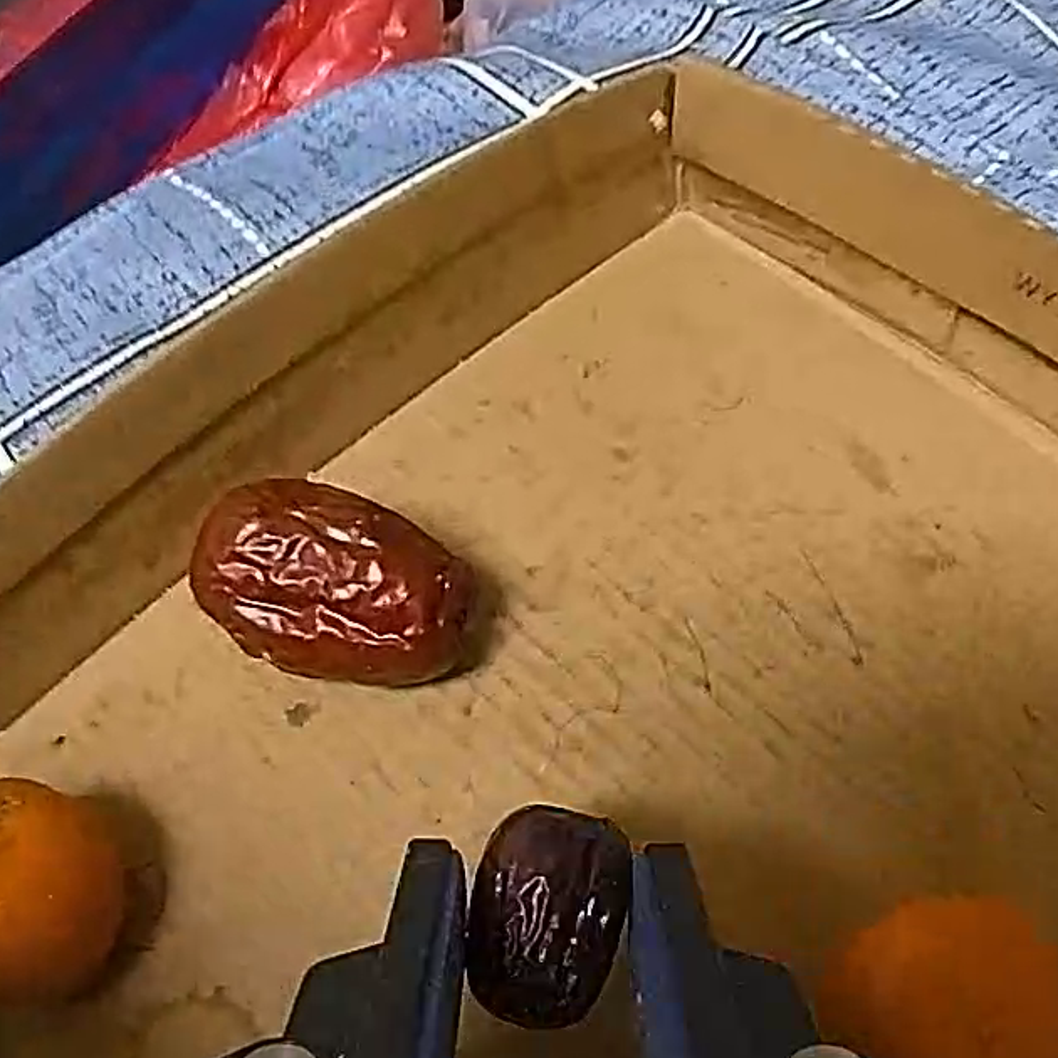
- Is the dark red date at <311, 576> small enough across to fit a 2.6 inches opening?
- yes
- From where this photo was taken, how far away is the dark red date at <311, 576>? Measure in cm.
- 14.7 centimeters
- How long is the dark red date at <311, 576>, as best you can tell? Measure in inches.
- 1.7 inches
